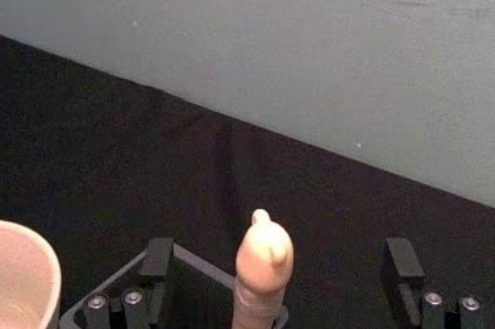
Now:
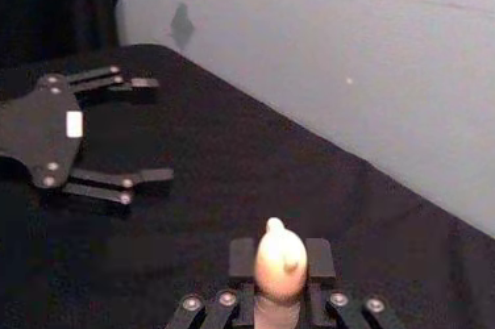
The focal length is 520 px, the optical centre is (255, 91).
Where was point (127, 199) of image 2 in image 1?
out of view
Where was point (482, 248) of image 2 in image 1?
[247, 135]
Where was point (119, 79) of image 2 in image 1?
out of view
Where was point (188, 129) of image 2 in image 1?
out of view
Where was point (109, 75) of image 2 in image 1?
out of view
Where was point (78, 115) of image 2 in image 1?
out of view
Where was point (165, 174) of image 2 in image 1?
out of view
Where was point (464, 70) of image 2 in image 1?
out of view
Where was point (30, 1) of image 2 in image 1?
out of view
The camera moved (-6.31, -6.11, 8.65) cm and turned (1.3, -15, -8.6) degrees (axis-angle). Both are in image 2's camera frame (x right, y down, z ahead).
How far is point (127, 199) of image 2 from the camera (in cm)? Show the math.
Match in image 1: out of view, so can't triangulate
Depth ~ 28.4 cm
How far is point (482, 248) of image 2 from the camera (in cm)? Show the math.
Match in image 1: (247, 135)
Lens distortion: small
Corrected for the turn = (247, 135) rotated by (-1.3, 15, 8.6) degrees = (378, 157)
Disparity in x = 378 - 482 = -104 px
Pixels from centre = 378 - 255 = 123 px
Depth = (focal length * move right - pixels from centre * move ahead) / disparity = (520 * (-6.31) - 123 * 8.65) / (-104) = (-3281.2 - 1063.95) / (-104) = -4345.15 / (-104) = 41.8 cm
